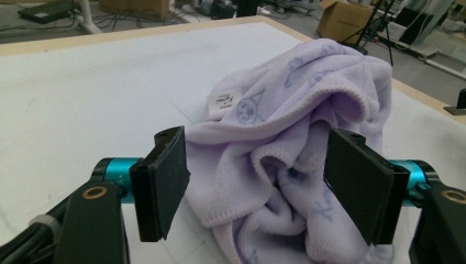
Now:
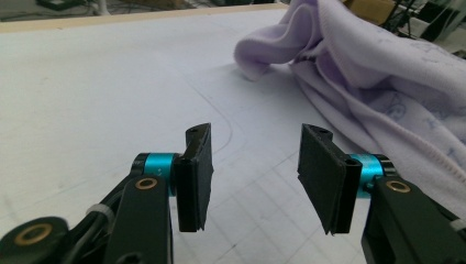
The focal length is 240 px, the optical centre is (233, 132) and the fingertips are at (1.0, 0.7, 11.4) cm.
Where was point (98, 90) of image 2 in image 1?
[82, 109]
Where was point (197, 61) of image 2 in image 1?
[176, 78]
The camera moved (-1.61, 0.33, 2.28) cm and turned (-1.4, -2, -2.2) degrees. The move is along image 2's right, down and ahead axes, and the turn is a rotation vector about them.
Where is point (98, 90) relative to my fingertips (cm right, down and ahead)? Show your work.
Match in image 1: (82, 109)
Lens distortion: small
With the camera's turn undone = (82, 109) rotated by (1.4, 2, 2.2) degrees = (94, 98)
Parallax in y = 98 - 90 = 8 px, too small to triangulate
Depth by eye ~ 19.7 cm
Right of the camera = (x - centre x) * depth / focal length = (98 - 233) * 19.7 / 240 = -11.1 cm
Down from the camera = (y - centre y) * depth / focal length = (90 - 132) * 19.7 / 240 = -3.4 cm
From the fingertips = (right, down, depth) - fingertips = (-11.1, -3.4, 19.7) - (1.0, 0.7, 11.4) = (-12.1, -4.1, 8.3) cm
Would the fingertips close on that exact spot? no
